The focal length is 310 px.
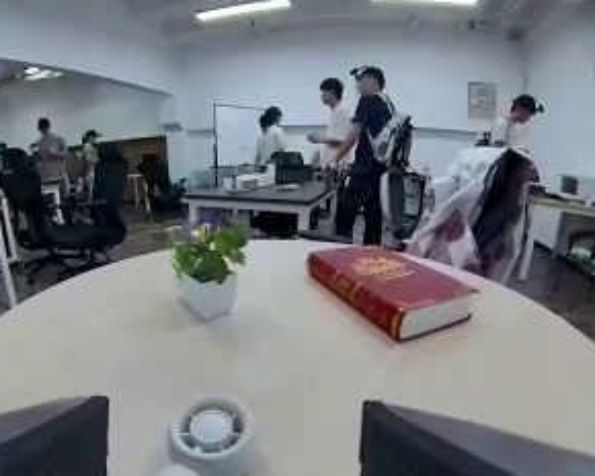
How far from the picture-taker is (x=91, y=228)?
2.160 meters

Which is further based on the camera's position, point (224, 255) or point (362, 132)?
point (362, 132)

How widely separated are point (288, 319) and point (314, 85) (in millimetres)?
5232

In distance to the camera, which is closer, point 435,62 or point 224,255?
point 224,255

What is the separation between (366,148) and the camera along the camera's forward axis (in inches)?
99.65

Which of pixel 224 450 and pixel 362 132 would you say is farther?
pixel 362 132

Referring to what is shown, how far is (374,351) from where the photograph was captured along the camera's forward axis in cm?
40.4

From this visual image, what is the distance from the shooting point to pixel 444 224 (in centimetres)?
102.5

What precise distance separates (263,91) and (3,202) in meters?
4.315

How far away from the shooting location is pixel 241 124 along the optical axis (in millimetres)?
4670

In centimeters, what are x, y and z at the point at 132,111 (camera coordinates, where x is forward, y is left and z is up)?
(493.3, 292.7, 236.0)

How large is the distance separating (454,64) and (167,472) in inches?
226.82

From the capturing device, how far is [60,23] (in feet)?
8.807

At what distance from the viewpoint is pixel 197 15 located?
3.586m

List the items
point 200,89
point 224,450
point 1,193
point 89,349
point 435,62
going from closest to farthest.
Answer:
point 224,450, point 89,349, point 1,193, point 435,62, point 200,89

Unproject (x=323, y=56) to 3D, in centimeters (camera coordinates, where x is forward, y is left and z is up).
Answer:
(483.6, -50.0, 300.5)

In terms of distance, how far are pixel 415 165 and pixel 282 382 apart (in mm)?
5193

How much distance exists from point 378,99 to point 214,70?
3.969 m

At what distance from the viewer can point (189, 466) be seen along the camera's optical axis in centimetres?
18.5

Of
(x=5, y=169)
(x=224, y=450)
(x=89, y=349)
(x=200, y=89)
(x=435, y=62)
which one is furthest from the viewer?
(x=200, y=89)

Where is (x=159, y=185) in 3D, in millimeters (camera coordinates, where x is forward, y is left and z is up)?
(4386, 2086, 824)

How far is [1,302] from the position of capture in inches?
66.40

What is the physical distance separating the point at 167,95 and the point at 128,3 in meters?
1.757
